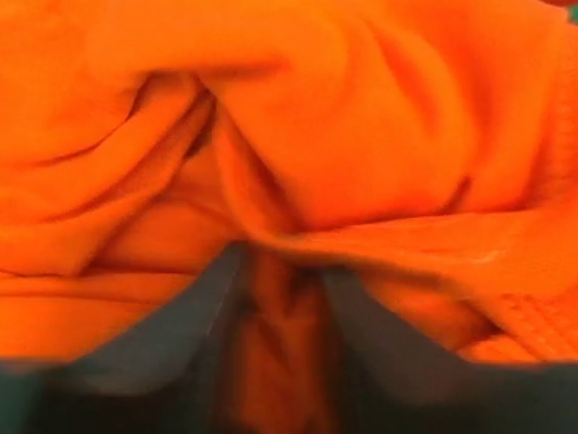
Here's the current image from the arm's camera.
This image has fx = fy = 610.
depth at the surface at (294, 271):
13.0 cm.
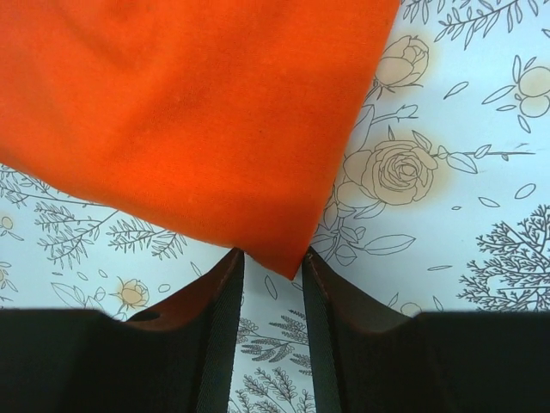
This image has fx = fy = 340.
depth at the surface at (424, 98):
12.2 cm.
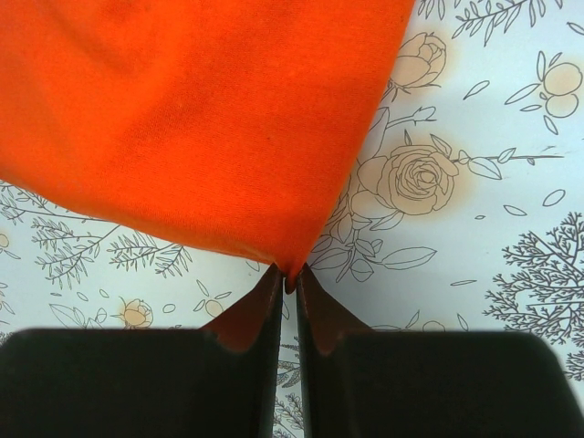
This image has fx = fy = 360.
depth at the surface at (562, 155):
11.5 cm.
